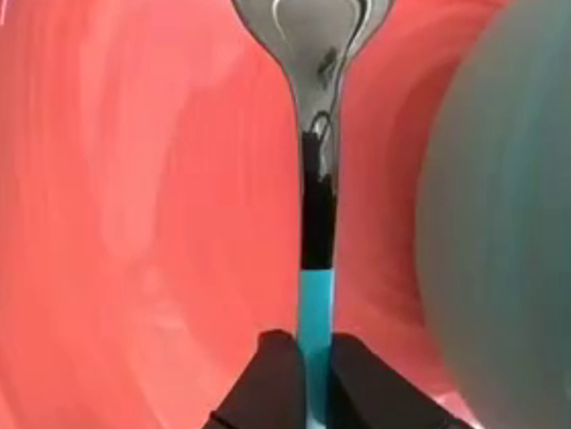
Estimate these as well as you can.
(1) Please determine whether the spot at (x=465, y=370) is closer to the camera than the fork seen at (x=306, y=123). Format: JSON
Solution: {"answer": false}
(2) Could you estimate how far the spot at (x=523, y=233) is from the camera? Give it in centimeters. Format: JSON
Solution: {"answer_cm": 11.4}
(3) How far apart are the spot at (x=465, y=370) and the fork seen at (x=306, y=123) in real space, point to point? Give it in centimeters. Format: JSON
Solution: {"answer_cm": 7.2}
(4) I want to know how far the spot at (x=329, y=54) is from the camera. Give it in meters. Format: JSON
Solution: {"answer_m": 0.093}
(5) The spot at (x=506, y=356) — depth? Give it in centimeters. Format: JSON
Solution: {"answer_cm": 12.0}
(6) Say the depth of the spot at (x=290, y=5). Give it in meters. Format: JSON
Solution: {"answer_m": 0.092}
